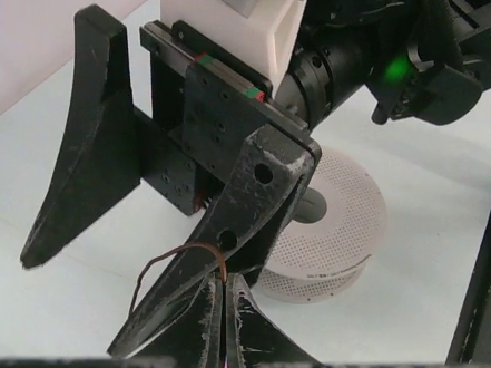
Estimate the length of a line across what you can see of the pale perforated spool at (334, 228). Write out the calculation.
True size ~ 18.9 cm
Edge pixels: (298, 302), (364, 169)
Size in pixels = sqrt((364 - 298)**2 + (302 - 169)**2) = 148 px
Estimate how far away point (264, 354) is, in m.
0.081
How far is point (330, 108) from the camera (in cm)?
21.9
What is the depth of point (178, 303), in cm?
18.9
